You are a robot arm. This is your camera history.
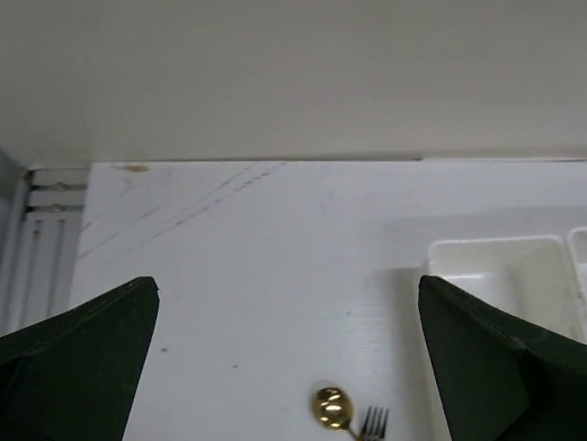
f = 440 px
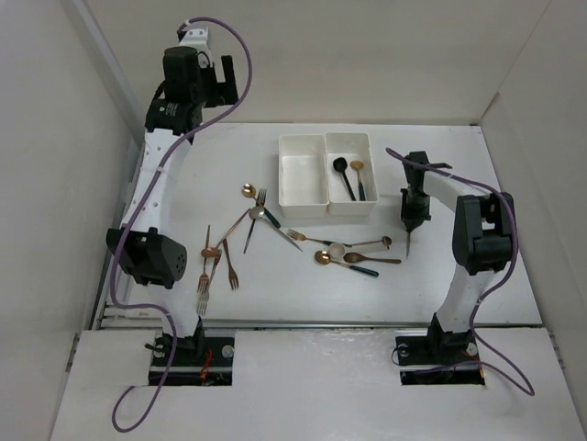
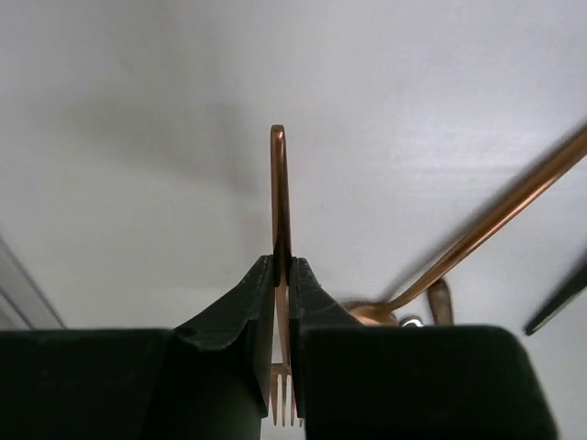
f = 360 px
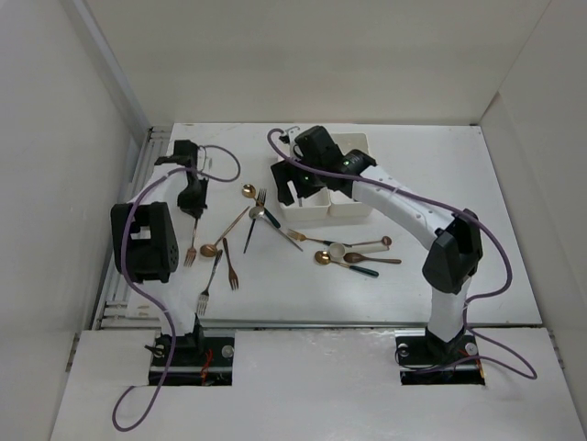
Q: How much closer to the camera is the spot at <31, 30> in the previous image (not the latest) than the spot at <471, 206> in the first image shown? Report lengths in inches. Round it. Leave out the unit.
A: 16
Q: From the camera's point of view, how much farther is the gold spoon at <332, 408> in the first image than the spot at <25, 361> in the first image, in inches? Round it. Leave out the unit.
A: 15
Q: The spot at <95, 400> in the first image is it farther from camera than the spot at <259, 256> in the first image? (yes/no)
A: No
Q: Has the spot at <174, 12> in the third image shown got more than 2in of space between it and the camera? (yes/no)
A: Yes
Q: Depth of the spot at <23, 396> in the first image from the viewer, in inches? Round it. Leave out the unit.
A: 3
